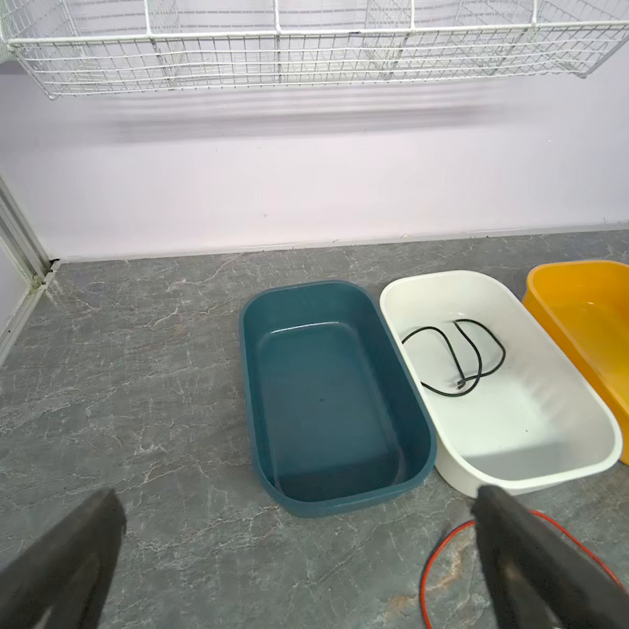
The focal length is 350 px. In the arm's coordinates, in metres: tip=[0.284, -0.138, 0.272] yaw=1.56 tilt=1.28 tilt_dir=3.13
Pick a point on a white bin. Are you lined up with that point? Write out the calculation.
White bin: at (530, 433)
Where the gripper would land if lowered straight down: below the image
Offset right in the image ~ 0.258 m
Offset up in the image ~ 0.153 m
Image right, in the arm's axes = (cos(yaw), sin(yaw)) = (cos(1.56), sin(1.56)) = (0.011, 1.000)
Image up, in the arm's axes = (-sin(yaw), cos(yaw)) = (-1.000, 0.011)
Move = offset right * image right + offset up * image up = 0.258 * (0.011, 1.000) + 0.153 * (-1.000, 0.011) = (-0.150, 0.260) m
Target = tip + move = (0.284, -0.138) + (-0.150, 0.260) = (0.134, 0.122) m
Distance to move = sqrt((-0.150)**2 + 0.260**2) = 0.300 m
Lined up (within 0.02 m)? 0.300 >= 0.02, so no
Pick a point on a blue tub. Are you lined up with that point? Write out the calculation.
Blue tub: at (342, 431)
Where the gripper would land if lowered straight down: below the image
Offset right in the image ~ 0.059 m
Offset up in the image ~ 0.160 m
Image right, in the arm's axes = (cos(yaw), sin(yaw)) = (cos(1.56), sin(1.56)) = (0.011, 1.000)
Image up, in the arm's axes = (-sin(yaw), cos(yaw)) = (-1.000, 0.011)
Move = offset right * image right + offset up * image up = 0.059 * (0.011, 1.000) + 0.160 * (-1.000, 0.011) = (-0.159, 0.061) m
Target = tip + move = (0.284, -0.138) + (-0.159, 0.061) = (0.125, -0.077) m
Distance to move = sqrt((-0.159)**2 + 0.061**2) = 0.170 m
Lined up (within 0.02 m)? 0.170 >= 0.02, so no
